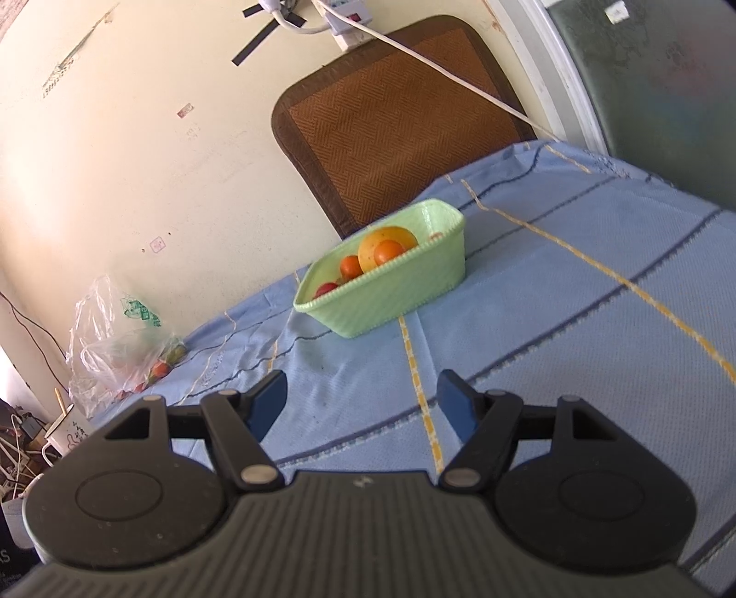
depth reading for the point at (x=419, y=260) = 0.270 m.
more distant of the point at (x=168, y=303) / the point at (x=220, y=402) = The point at (x=168, y=303).
Euclidean the point at (x=413, y=353)–the point at (x=272, y=265) = 0.420 m.
